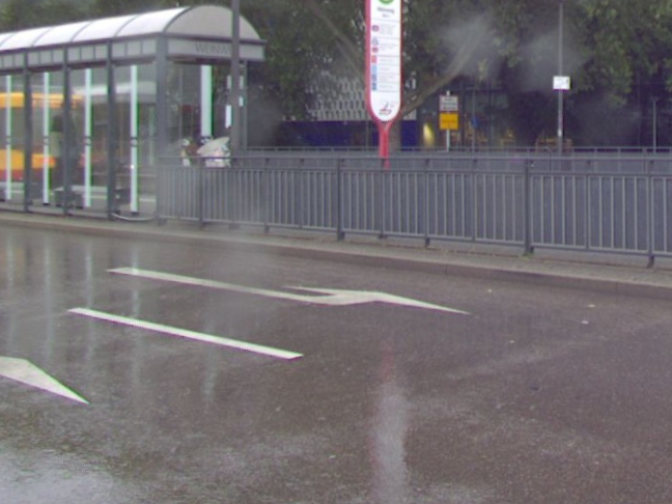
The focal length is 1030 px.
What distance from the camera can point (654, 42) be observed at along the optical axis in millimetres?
51476

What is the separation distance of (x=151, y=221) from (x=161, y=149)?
1935mm

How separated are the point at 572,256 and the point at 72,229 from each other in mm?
8478

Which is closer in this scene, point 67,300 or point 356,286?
point 356,286

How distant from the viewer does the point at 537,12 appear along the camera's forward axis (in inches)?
1559

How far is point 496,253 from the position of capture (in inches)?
409

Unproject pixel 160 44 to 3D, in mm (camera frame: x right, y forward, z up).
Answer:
(-2436, 14977, 2864)

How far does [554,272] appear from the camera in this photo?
925cm

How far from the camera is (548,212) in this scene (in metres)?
9.90

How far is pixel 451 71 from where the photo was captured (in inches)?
1895

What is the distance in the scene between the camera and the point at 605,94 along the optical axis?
55985 mm

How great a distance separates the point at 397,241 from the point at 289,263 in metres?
1.20

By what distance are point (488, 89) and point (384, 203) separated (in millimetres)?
65494

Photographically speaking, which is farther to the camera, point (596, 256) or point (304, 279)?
point (304, 279)

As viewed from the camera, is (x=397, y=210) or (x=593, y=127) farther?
(x=593, y=127)

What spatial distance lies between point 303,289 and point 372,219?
5.07 feet

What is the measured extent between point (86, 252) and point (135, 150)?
247cm

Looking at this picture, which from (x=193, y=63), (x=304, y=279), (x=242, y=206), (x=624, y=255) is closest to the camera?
(x=624, y=255)

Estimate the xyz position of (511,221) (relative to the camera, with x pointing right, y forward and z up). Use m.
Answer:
(1.73, 10.11, 0.28)

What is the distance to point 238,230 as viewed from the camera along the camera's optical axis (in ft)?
46.0

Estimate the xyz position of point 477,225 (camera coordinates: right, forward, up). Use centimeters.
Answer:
(145, 1052, 25)

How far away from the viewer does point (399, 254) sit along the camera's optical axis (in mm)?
10906

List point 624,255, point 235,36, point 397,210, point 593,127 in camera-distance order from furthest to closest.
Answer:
point 593,127, point 235,36, point 397,210, point 624,255
